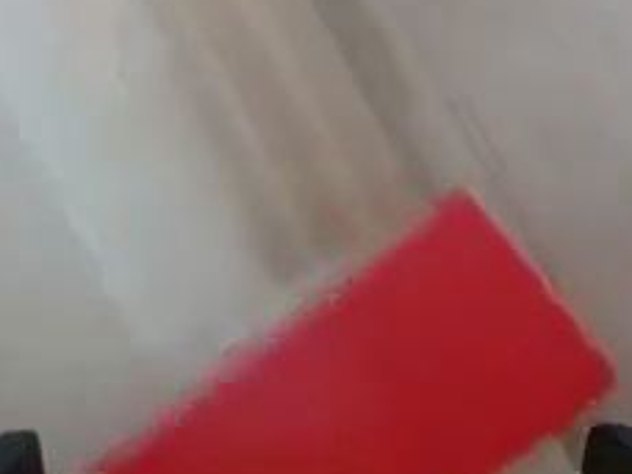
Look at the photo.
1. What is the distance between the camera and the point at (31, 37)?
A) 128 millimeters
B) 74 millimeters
A
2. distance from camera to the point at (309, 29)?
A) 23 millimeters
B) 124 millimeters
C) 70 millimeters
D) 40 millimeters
B
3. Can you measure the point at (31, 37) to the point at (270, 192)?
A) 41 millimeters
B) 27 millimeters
A
